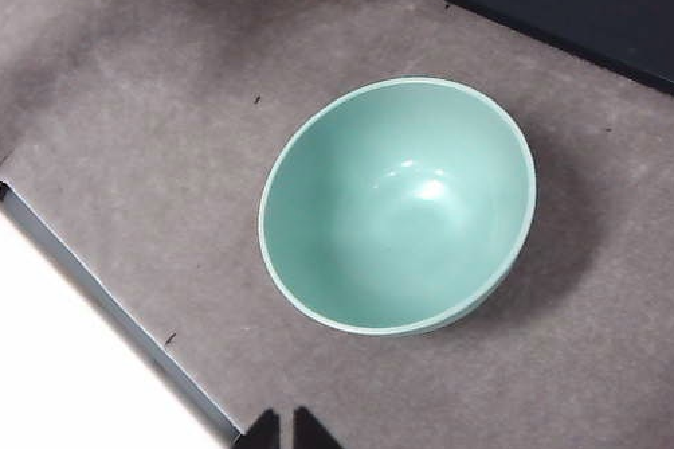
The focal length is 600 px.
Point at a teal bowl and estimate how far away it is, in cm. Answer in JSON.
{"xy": [399, 196], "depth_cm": 31.2}
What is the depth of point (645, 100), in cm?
28.5
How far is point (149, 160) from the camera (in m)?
0.401
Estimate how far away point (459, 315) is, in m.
0.247
